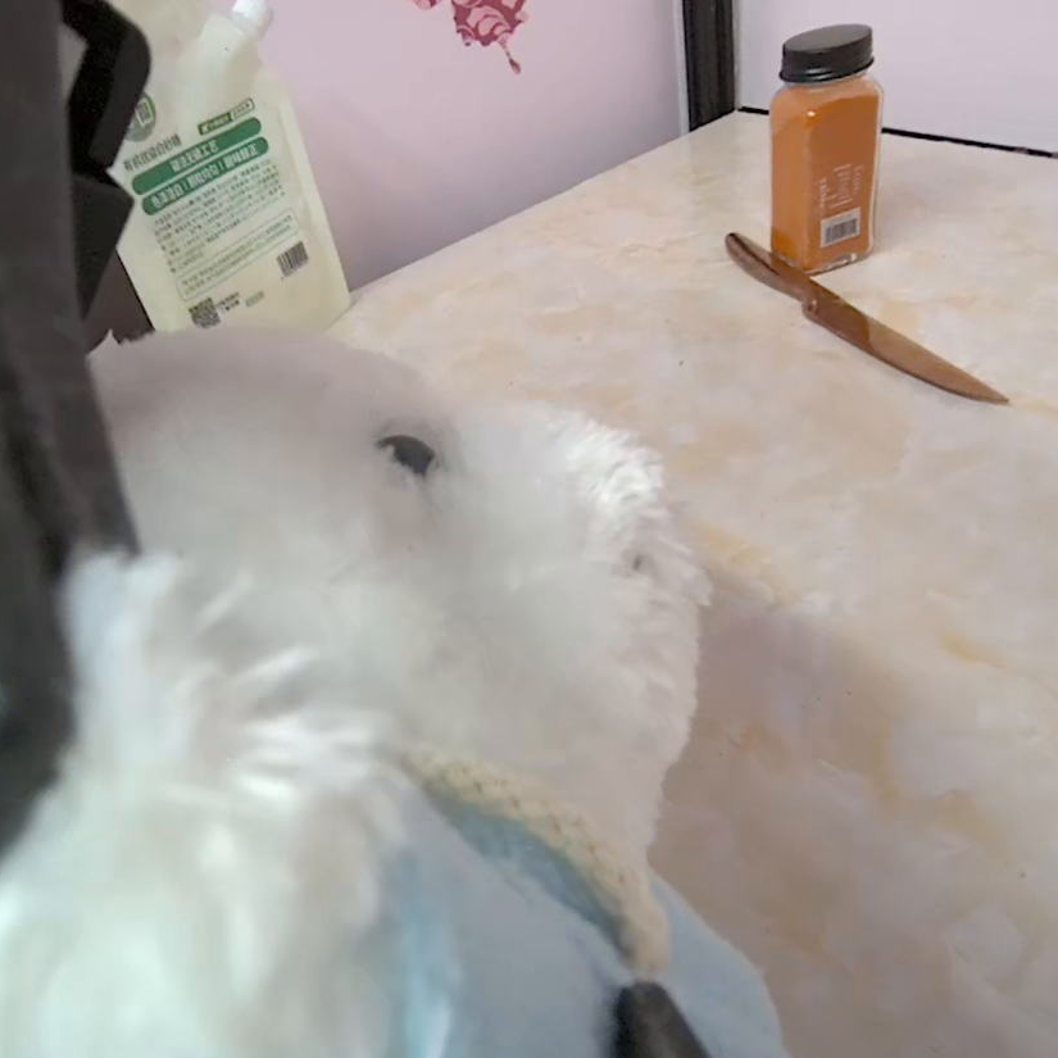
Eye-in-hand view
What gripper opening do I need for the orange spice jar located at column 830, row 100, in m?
0.050 metres
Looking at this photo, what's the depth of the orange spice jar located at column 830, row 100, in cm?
42.7 centimetres
